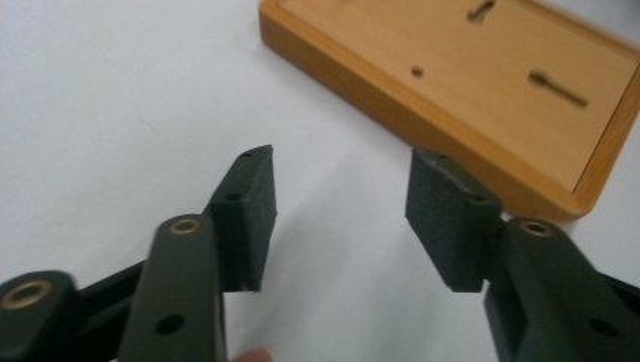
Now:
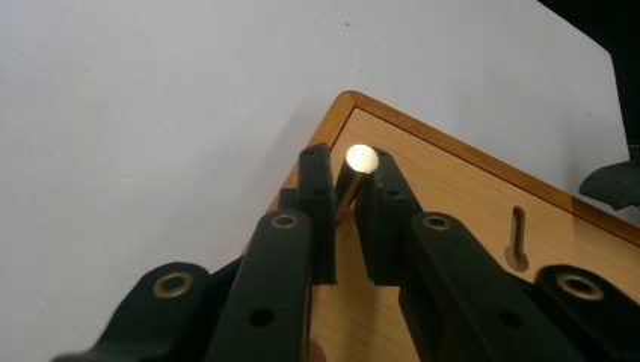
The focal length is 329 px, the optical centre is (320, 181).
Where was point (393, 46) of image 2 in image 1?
out of view
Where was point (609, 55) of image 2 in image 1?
out of view
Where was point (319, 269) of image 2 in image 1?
on the gripper
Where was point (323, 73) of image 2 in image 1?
out of view
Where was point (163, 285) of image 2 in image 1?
on the gripper
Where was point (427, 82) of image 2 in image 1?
out of view
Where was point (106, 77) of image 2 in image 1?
out of view
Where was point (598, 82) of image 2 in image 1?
out of view
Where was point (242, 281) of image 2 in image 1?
on the gripper
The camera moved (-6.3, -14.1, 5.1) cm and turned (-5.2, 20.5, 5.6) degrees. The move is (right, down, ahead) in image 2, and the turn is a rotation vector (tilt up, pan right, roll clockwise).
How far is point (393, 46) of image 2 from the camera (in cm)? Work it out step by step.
Match in image 1: out of view, so can't triangulate
Estimated depth: about 20.4 cm
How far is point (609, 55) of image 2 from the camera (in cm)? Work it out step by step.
Match in image 1: out of view, so can't triangulate
Estimated depth: about 30.1 cm
